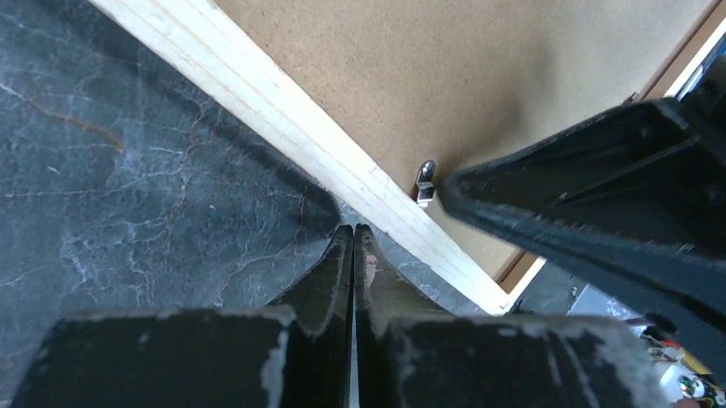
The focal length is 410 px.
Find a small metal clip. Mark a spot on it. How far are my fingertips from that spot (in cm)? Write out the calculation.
Where the fingertips would meet: at (353, 233), depth ≈ 14.9 cm
Small metal clip: at (425, 181), depth ≈ 15.5 cm
Forward = object depth − fingertip depth = 15.5 − 14.9 = 0.6 cm
Right of the fingertips ≈ 2.7 cm
Down from the fingertips ≈ -1.9 cm
Distance = √(forward² + right² + down²) = √(0.6² + 2.7² + (-1.9)²) = 3.4 cm
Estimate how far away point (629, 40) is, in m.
0.20
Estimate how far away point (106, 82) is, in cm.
8.9
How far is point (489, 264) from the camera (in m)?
0.22
